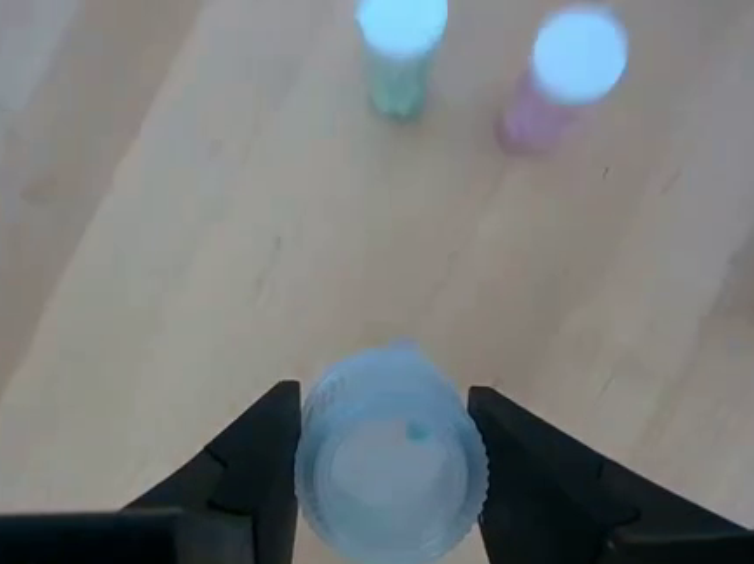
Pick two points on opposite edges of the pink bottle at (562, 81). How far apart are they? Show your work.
Real size ≈ 2.2 cm
Endpoints: (528, 66), (599, 98)
Apparent size = sqrt((599 - 528)^2 + (98 - 66)^2) = 78 px
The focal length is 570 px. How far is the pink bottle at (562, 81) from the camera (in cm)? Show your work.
Distance = focal length * real size / apparent size = 570 * 2.2 / 78 = 16.1 cm
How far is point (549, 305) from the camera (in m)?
0.221
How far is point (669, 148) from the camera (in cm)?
21.7
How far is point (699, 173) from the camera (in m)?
0.216
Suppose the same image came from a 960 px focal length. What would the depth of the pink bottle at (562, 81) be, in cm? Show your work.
Distance = focal length * real size / apparent size = 960 * 2.2 / 78 = 27.1 cm
